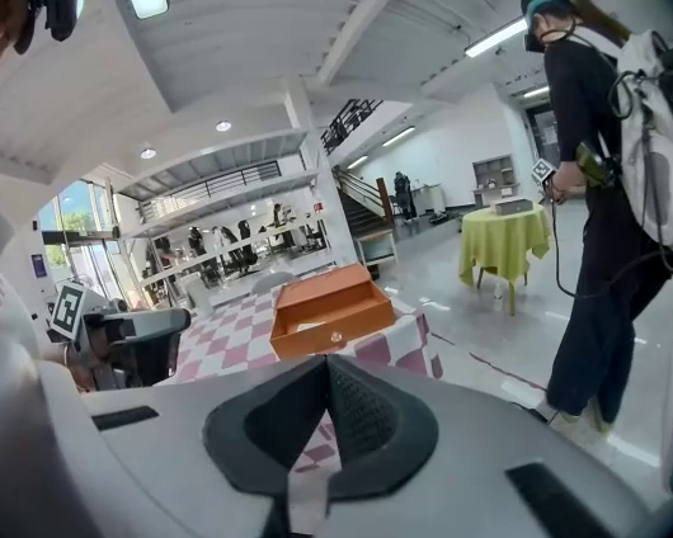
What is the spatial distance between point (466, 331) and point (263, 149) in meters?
2.416

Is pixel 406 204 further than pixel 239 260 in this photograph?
Yes

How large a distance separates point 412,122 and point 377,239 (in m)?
3.964

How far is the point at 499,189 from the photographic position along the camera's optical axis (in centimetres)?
299.4

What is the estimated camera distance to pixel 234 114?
15.322 ft

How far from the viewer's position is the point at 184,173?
4.695 feet

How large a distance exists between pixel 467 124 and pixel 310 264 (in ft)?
13.876

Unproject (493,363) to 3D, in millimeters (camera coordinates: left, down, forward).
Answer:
(-920, 559, 892)

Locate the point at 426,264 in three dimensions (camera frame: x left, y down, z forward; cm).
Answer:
(-126.2, -5.7, 258.1)

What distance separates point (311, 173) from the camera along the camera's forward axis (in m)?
1.663

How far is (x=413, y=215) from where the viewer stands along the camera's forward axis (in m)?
4.490

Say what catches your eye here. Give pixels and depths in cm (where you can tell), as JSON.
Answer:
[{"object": "backpack", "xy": [658, 179]}, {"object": "box", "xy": [333, 312], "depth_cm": 47.0}, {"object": "green-clothed table", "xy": [504, 237], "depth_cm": 96.8}]

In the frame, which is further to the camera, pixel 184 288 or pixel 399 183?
pixel 399 183

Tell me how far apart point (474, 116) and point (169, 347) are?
16.327 ft

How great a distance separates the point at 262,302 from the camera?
0.714 m

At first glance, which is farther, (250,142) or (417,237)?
(417,237)

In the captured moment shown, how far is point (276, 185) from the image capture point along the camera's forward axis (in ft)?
5.717

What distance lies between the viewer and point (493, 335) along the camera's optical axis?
1075 millimetres
